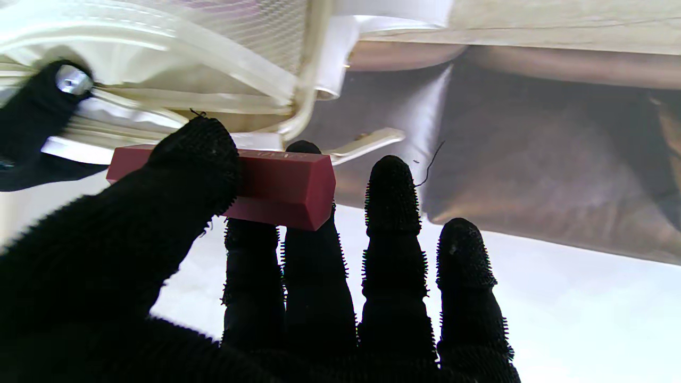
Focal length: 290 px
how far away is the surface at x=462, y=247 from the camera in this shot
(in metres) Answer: 0.123 m.
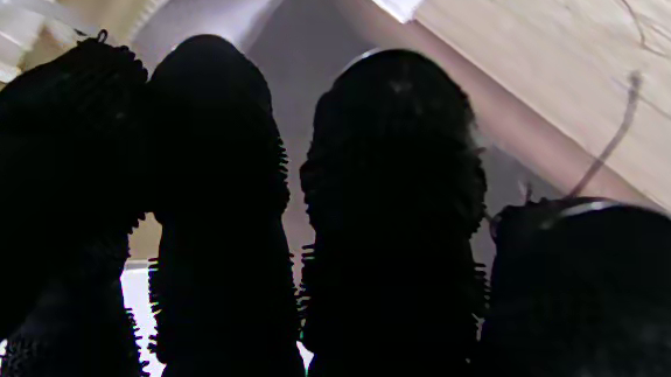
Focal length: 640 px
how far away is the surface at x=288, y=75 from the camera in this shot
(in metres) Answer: 0.412 m.
